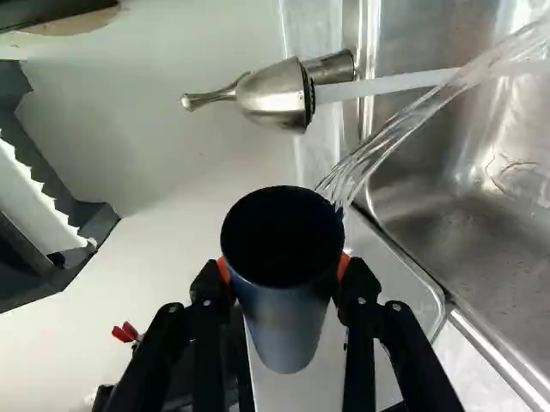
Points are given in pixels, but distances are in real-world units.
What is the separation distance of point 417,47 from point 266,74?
285 millimetres

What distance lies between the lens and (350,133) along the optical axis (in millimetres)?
394

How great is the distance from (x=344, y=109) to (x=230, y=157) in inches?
9.98

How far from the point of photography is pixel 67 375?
0.718 meters

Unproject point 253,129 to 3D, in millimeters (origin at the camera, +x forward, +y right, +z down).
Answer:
(444, -65, -182)

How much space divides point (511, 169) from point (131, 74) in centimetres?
66.4

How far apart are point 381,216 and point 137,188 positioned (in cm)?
51.2

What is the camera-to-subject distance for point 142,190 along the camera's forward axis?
0.450 meters

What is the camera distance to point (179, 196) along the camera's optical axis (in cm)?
47.8

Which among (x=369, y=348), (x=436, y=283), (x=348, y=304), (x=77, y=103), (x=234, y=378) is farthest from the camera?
(x=234, y=378)

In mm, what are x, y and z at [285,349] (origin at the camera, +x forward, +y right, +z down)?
(147, 2, 98)

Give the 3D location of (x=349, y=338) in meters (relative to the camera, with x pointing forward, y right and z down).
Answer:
(0.104, 0.033, 0.063)

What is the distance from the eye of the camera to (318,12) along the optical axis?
1.134 ft

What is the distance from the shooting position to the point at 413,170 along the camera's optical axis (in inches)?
15.62

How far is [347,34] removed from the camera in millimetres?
314

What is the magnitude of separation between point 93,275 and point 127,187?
0.290 meters

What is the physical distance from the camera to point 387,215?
399mm

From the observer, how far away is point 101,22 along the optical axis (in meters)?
0.305

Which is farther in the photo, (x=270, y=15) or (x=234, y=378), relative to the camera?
(x=234, y=378)

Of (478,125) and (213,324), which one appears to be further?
(478,125)

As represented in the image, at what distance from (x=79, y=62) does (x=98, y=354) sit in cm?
88.7

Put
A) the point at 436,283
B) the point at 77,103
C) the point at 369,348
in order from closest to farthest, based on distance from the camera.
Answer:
the point at 369,348, the point at 436,283, the point at 77,103

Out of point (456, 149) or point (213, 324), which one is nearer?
point (213, 324)
